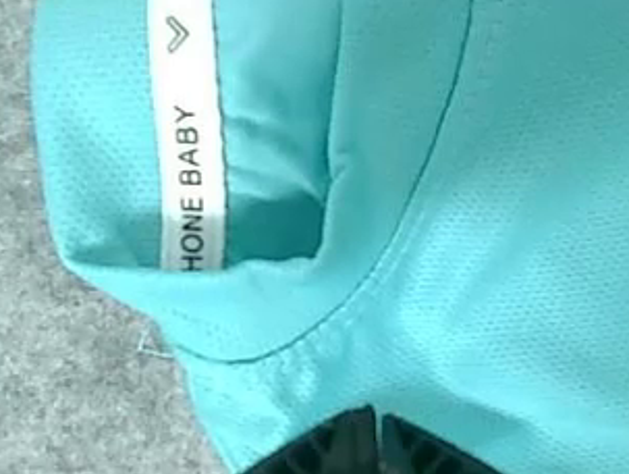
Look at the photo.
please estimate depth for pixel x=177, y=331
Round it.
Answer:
Approx. 6 inches.
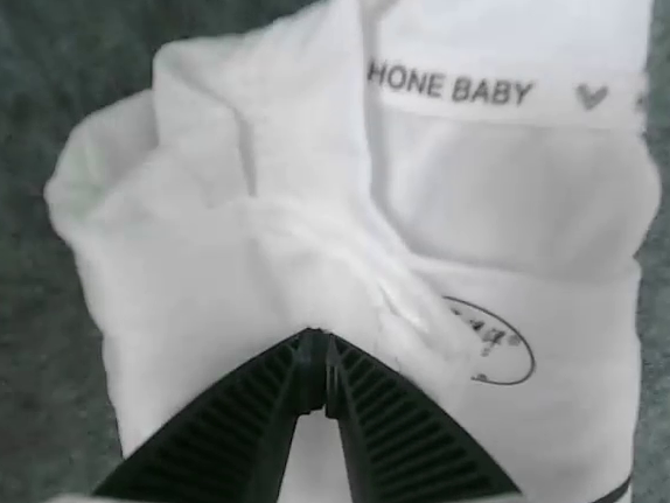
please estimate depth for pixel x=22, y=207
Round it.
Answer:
Approx. 4 inches.
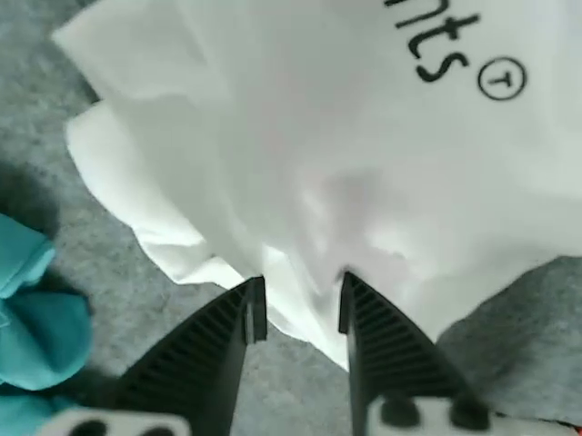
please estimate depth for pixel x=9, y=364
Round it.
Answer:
Approx. 5 inches.
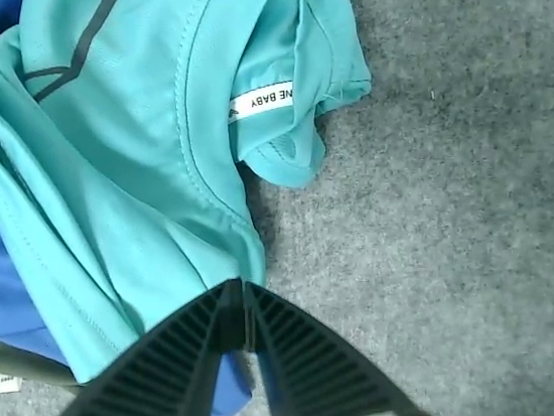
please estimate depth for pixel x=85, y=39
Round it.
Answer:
Approx. 7 inches.
